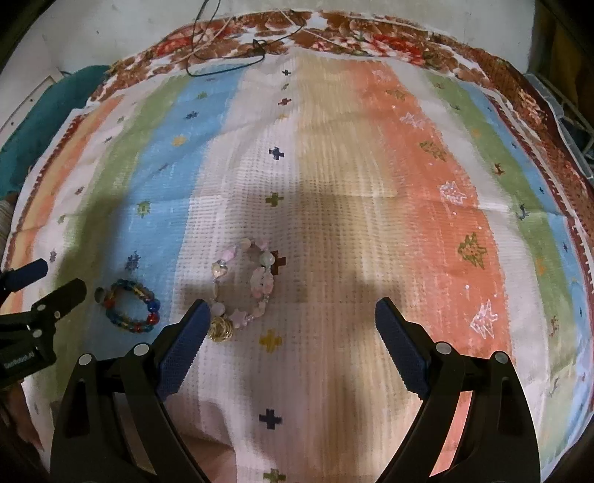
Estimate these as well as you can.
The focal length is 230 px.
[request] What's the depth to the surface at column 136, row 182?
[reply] 22.1cm
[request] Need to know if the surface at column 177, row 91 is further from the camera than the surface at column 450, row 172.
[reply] Yes
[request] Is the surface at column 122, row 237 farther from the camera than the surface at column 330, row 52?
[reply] No
